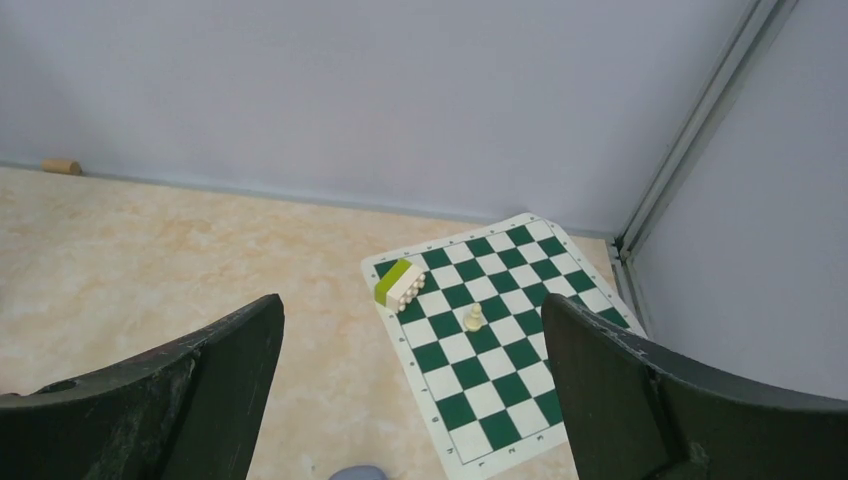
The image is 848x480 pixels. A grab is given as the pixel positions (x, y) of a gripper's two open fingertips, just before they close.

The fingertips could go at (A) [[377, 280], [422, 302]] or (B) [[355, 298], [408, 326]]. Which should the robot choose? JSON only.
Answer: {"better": "A", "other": "slips"}

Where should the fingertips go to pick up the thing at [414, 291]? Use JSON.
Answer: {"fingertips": [[372, 283], [429, 296]]}

